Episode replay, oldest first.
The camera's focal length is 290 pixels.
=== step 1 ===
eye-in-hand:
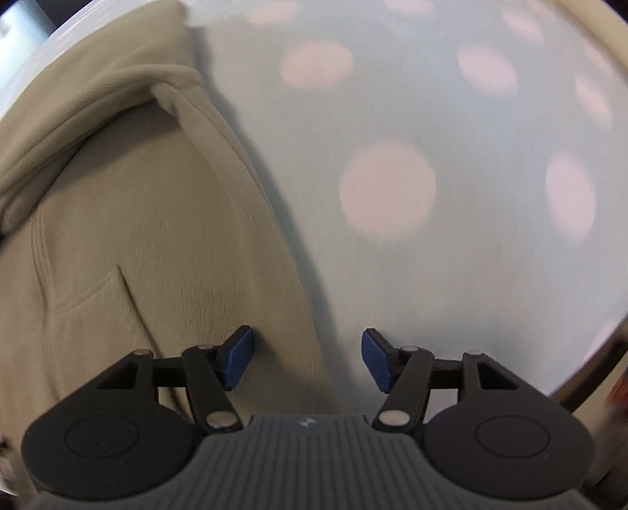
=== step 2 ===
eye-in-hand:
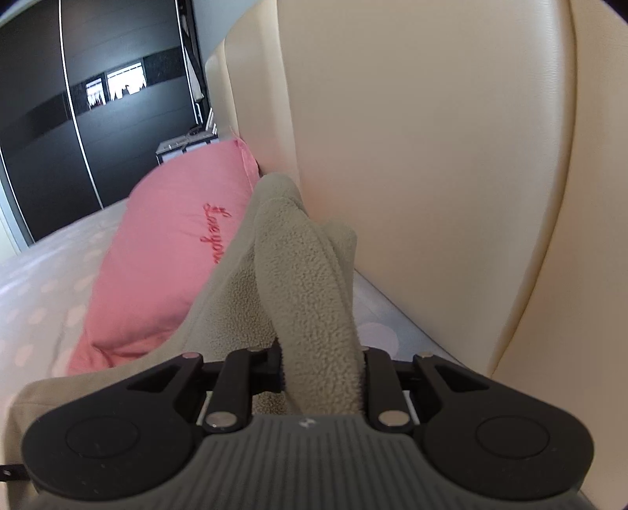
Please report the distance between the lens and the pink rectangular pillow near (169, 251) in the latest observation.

Approximately 39.7 centimeters.

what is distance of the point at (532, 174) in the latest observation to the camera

Looks like 13.6 centimeters.

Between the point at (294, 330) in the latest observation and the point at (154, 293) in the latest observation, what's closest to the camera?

Going with the point at (294, 330) in the latest observation.

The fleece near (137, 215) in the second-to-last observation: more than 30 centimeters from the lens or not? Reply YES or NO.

NO

